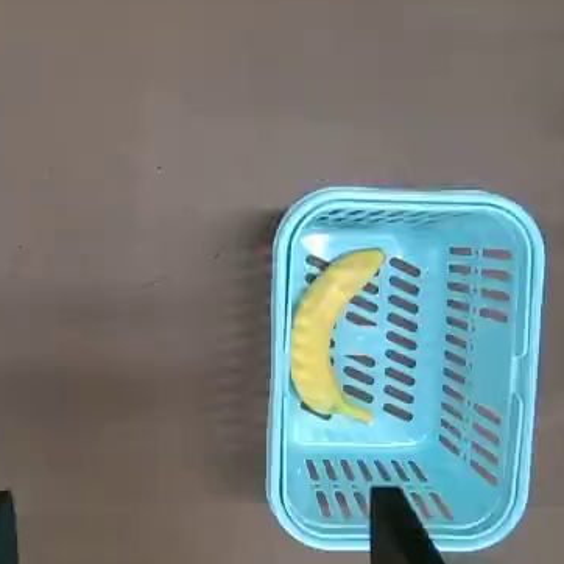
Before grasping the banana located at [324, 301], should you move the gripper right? yes
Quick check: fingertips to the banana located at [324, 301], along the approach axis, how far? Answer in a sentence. Projected onto the approach axis, the distance from the fingertips to the banana located at [324, 301] comes to 404 mm.
